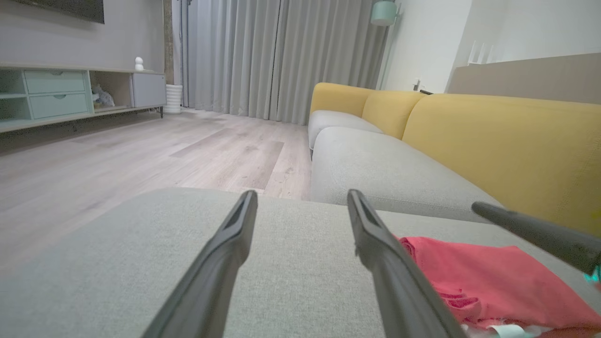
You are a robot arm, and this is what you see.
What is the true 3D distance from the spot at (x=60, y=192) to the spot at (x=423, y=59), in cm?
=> 274.3
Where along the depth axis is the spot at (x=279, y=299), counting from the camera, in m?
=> 0.223
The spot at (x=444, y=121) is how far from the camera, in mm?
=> 1171
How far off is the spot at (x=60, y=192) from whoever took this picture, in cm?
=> 98.1
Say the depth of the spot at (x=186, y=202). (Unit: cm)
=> 38.7
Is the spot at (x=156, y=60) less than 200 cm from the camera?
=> No
